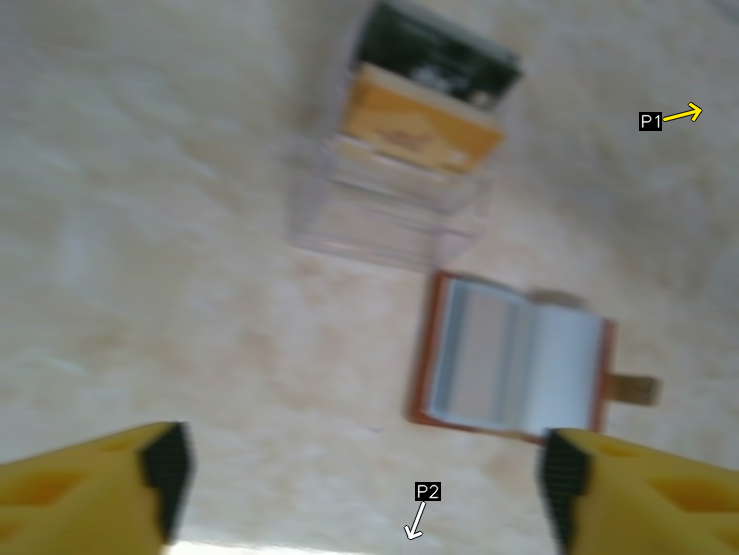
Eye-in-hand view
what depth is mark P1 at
19.0 inches

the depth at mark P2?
11.5 inches

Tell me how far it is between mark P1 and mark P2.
20.4 inches

